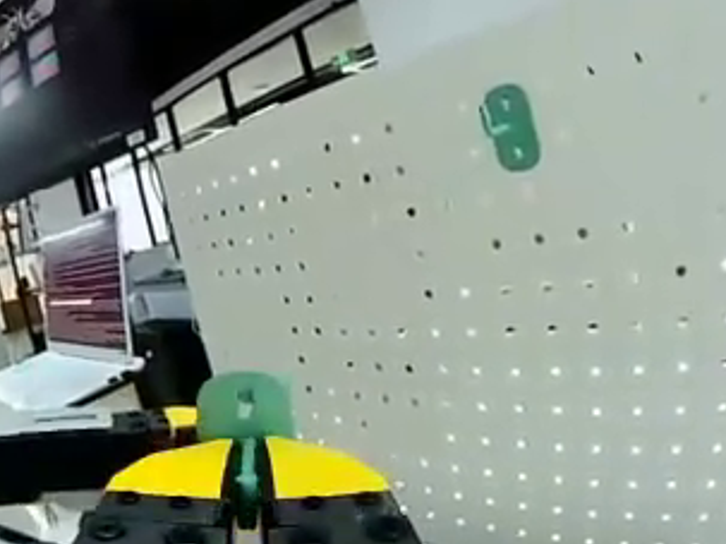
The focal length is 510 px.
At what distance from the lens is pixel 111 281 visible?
0.715 metres

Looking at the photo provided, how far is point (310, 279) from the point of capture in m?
0.373

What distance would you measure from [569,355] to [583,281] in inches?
1.73

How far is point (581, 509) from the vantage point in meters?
0.285

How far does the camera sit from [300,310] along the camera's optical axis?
0.390 metres

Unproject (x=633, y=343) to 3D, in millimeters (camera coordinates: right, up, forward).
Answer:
(147, -42, 244)

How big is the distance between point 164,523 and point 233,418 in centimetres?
5.4

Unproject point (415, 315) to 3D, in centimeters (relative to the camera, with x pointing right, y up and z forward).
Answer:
(3.4, -2.8, 32.6)

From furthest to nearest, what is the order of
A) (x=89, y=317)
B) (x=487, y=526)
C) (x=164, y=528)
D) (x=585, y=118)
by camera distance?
1. (x=89, y=317)
2. (x=487, y=526)
3. (x=585, y=118)
4. (x=164, y=528)

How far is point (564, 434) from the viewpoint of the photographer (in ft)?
0.924

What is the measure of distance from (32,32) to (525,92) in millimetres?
718

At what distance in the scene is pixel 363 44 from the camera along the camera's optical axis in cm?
342.3

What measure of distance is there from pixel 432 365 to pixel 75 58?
604 millimetres

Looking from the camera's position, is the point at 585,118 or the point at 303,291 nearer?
the point at 585,118

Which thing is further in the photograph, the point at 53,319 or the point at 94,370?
the point at 53,319

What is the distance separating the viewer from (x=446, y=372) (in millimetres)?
323

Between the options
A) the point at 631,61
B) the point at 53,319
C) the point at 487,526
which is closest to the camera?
the point at 631,61

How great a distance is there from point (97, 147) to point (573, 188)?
0.584 metres

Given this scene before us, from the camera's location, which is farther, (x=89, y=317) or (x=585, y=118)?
(x=89, y=317)

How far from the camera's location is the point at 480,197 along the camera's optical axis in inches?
10.90

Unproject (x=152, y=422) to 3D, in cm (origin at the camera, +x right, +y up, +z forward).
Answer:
(-7.9, -6.2, 18.1)

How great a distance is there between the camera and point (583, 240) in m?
0.248

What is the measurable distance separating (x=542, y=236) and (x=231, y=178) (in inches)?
9.85
